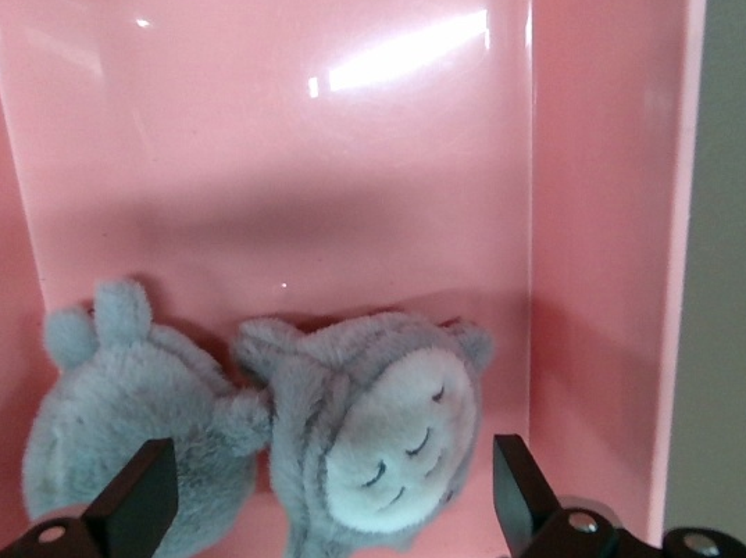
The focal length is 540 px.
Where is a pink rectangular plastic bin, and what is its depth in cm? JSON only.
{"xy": [303, 117], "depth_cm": 22.1}
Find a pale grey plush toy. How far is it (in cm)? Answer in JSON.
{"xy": [377, 393], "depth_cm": 19.0}
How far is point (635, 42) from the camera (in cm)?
13.5
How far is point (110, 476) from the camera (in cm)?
18.5
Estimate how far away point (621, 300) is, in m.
0.15
